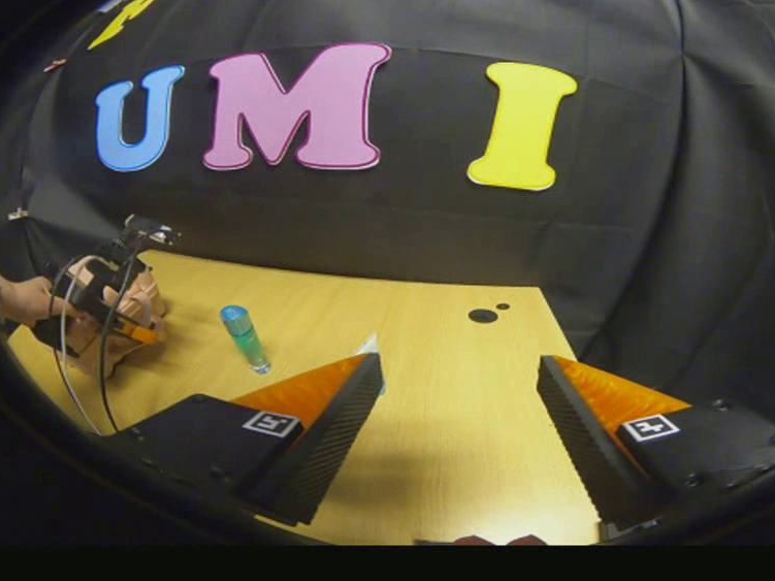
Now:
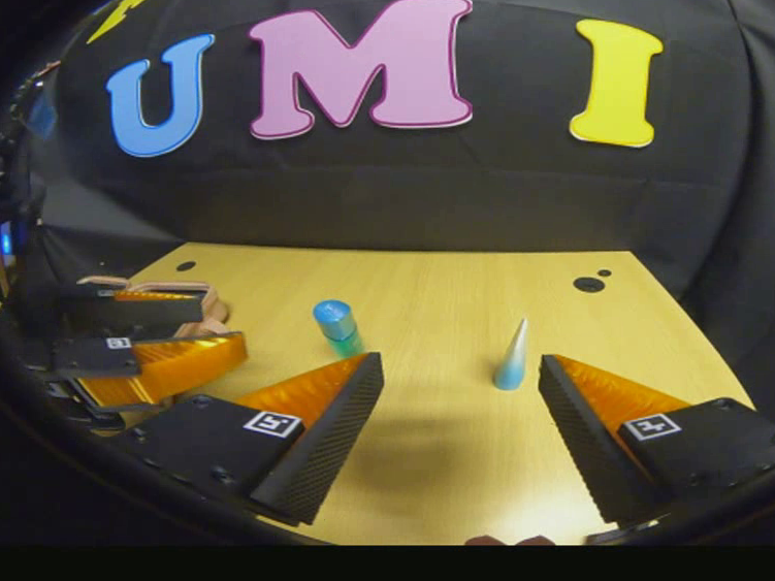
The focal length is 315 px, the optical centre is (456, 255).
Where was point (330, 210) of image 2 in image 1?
[264, 234]
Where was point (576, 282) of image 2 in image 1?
[471, 313]
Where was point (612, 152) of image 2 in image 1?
[511, 194]
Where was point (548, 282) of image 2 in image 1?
[446, 311]
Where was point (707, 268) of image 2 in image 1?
[621, 305]
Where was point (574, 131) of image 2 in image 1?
[471, 175]
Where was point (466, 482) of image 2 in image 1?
hidden
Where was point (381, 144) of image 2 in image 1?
[304, 181]
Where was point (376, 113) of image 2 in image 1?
[300, 154]
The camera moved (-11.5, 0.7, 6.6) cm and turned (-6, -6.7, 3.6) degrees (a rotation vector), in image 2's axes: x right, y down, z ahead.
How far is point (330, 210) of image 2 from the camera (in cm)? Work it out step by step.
Match in image 1: (264, 234)
Lens distortion: too large to triangulate
Estimated depth ≈ 55.0 cm
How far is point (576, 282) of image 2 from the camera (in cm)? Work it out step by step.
Match in image 1: (471, 313)
Lens distortion: too large to triangulate
Estimated depth ≈ 52.5 cm
